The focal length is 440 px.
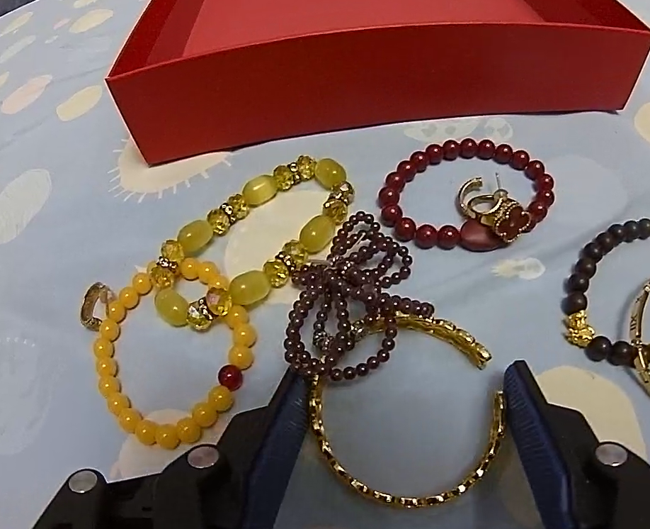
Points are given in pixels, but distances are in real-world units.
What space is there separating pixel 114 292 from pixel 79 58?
226mm

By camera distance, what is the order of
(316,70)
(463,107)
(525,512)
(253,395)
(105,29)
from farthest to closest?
(105,29), (463,107), (316,70), (253,395), (525,512)

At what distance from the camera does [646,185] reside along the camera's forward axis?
0.15m

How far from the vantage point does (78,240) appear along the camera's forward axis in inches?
6.65

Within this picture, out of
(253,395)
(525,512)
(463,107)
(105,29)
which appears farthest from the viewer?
(105,29)

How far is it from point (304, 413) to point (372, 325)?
0.116 feet

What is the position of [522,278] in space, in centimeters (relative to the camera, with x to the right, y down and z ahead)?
(6.7, 0.5, 13.7)

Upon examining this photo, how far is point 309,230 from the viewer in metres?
0.15

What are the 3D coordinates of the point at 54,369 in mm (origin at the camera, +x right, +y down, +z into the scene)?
(-104, 39, 138)

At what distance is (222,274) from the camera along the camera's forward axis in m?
0.15

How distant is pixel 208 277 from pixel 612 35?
192 millimetres

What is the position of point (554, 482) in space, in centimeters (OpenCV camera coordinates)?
(4.3, 4.3, 6.8)

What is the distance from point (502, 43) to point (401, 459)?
0.508 feet

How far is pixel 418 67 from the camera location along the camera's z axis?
15.7 centimetres

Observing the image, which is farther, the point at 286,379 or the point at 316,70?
the point at 316,70

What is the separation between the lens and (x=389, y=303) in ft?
0.44

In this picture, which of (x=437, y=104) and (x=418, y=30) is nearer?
(x=418, y=30)

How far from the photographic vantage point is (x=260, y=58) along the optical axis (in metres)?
0.15

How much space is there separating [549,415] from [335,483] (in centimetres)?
6.1

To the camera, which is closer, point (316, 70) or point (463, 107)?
point (316, 70)

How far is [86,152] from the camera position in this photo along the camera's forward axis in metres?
0.20

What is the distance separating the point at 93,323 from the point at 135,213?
0.166 feet

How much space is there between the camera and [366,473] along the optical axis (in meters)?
0.11
